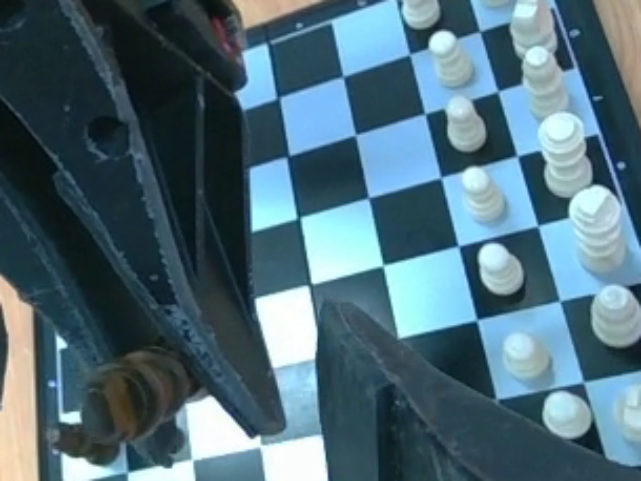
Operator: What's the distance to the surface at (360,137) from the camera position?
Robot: About 40.8cm
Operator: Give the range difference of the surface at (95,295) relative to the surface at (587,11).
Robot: About -21.7cm
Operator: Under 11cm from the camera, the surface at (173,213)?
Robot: No
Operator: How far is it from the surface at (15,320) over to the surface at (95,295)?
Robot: About 29.8cm
